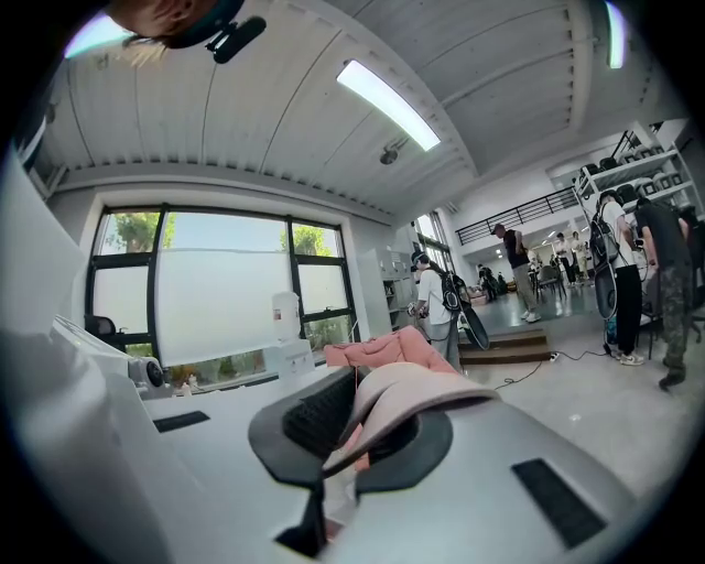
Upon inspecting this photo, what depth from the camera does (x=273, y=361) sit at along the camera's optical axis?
1916mm

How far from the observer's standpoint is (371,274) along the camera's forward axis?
2.45m

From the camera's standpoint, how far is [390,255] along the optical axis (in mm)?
2569

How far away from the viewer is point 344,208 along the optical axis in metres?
2.68

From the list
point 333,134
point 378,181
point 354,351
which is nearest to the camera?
point 354,351

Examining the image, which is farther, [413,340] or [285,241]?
[285,241]

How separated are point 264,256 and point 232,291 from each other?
25.00 inches

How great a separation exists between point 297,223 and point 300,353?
6.444 feet

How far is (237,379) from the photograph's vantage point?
1.61 metres

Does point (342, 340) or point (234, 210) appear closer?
point (234, 210)

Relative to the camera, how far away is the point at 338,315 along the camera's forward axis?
2601mm

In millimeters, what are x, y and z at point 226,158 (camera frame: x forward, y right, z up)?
(1358, -1526, 1473)

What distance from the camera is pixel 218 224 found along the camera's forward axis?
5.794 feet

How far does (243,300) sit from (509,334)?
150.92 inches

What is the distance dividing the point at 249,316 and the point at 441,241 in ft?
19.06

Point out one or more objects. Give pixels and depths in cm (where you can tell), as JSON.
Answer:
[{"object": "large window", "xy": [219, 292]}, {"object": "pink cushioned armchair", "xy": [380, 350], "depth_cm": 102.2}]

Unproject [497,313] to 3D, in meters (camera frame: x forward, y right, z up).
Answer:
(3.299, 3.355, -0.693)

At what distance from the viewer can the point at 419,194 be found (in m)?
2.88
